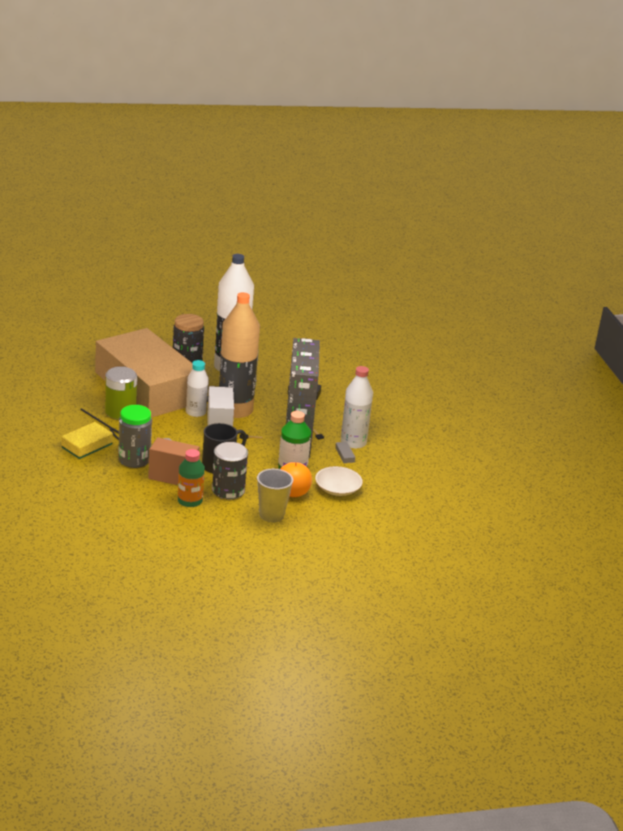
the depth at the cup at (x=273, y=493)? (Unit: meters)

2.97 m from the camera.

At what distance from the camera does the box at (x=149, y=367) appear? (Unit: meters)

Depth: 3.38 m.

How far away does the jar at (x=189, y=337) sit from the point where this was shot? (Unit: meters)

Maybe 3.48 m.

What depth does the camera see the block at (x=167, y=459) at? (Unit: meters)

Approximately 3.09 m.

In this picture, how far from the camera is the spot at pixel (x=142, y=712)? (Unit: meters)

It's 2.49 m away.

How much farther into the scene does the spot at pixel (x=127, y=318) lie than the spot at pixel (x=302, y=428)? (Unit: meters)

Approximately 0.64 m.

